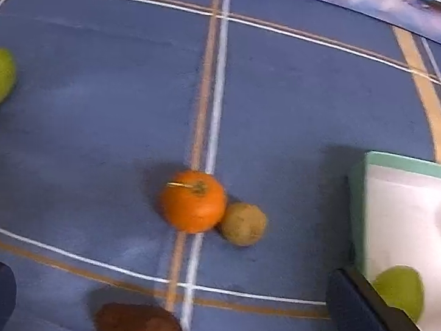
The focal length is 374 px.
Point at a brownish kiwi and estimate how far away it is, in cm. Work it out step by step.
Pixel: (241, 223)
Edges: (223, 215), (264, 234)
Size in pixels = √((264 - 223)² + (234 - 215)²) = 45 px
Real size ≈ 2.6 cm
Depth = focal length × real size / size in pixels = 374 × 2.6 / 45 = 21.6 cm
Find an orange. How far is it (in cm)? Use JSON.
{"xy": [192, 202], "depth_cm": 19.8}
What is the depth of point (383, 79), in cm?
29.2
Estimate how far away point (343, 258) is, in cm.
21.4
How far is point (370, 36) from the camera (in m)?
0.324
